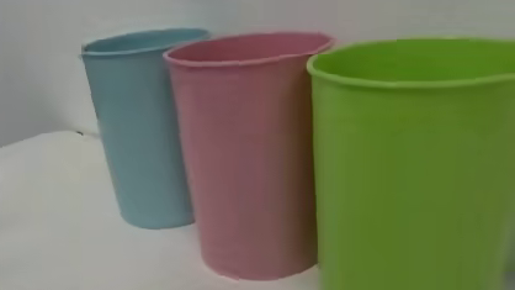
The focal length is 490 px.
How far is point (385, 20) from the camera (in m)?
0.463
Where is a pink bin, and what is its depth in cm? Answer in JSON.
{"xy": [244, 122], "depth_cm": 42.1}
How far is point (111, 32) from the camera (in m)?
0.791
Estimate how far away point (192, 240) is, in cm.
58.9
